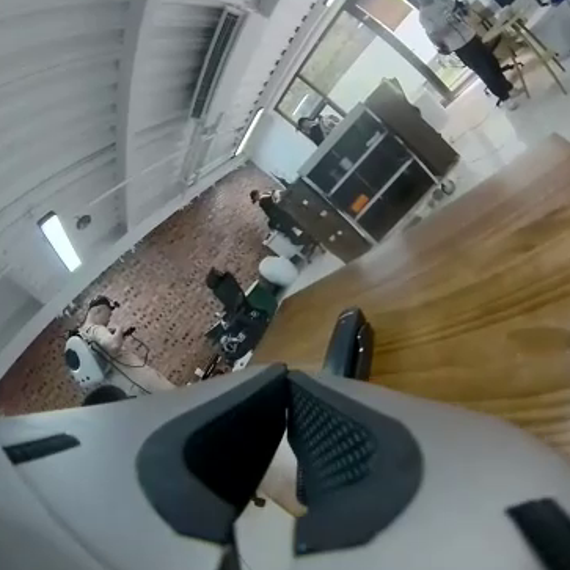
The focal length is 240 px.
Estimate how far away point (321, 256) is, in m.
3.435
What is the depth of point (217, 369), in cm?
260.0
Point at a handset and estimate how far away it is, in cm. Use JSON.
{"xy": [349, 344], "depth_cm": 30.9}
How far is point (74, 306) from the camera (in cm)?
234.9
